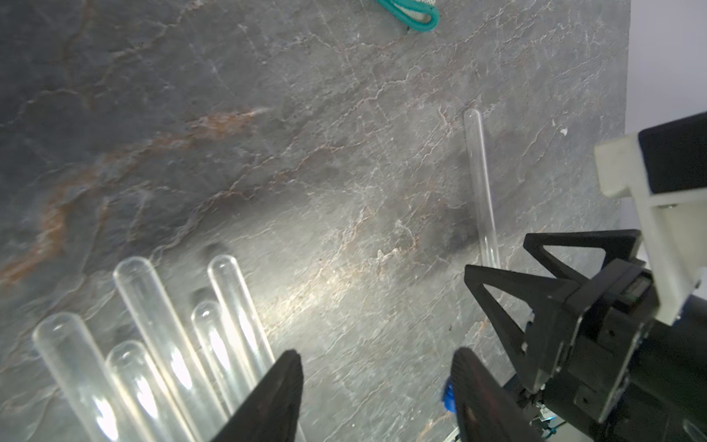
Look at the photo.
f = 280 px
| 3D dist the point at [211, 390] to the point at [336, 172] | 13.1 cm. |
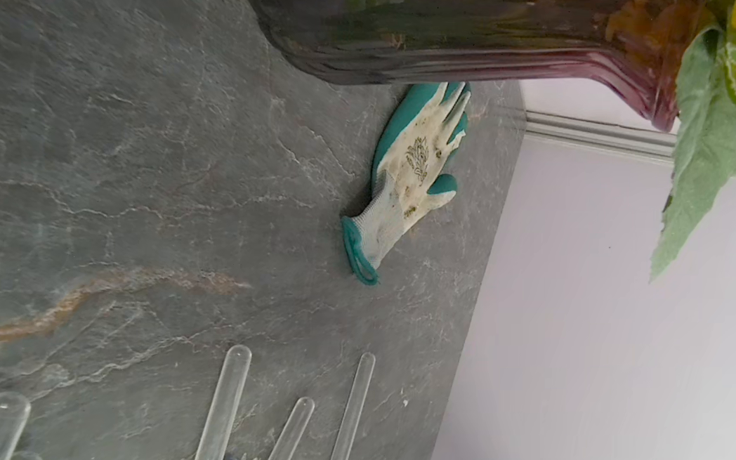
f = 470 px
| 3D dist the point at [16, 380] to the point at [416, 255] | 34.8 cm. |
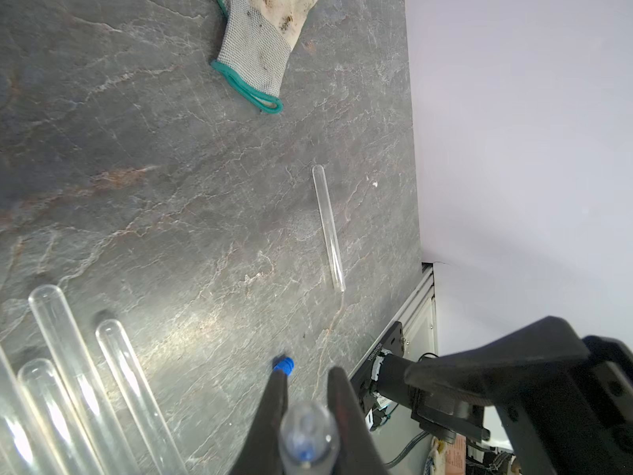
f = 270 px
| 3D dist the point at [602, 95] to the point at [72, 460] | 71.9 cm. |
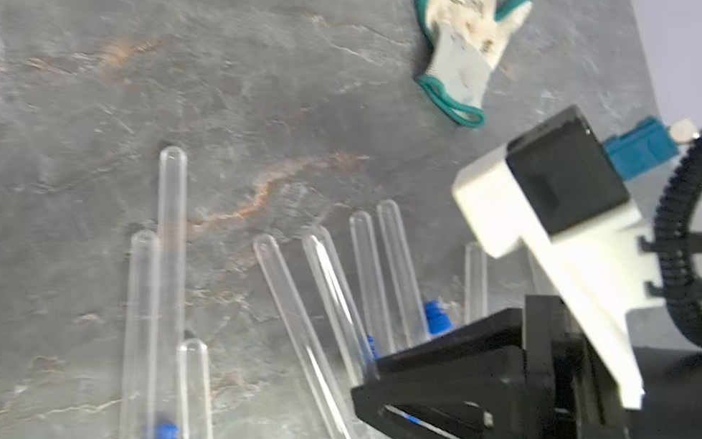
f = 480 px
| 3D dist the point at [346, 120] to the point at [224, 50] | 10.0 cm. |
